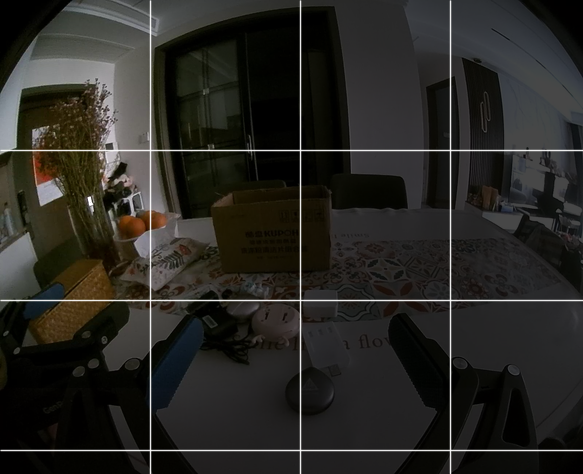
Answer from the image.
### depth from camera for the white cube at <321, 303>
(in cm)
Looks like 33.7 centimetres.

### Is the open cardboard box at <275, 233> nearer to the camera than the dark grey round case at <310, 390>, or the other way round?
The dark grey round case.

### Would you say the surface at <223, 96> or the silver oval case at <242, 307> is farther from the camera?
The surface at <223, 96> is the more distant one.

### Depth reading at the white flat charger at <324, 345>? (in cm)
Roughly 27.2 centimetres from the viewpoint.

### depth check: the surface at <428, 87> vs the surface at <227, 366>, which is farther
The surface at <428, 87> is the more distant one.

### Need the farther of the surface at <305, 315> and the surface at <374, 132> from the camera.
It would be the surface at <374, 132>.

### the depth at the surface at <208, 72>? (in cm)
It's roughly 131.2 centimetres from the lens.

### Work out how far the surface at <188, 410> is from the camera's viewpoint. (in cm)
It's about 19.7 centimetres away.

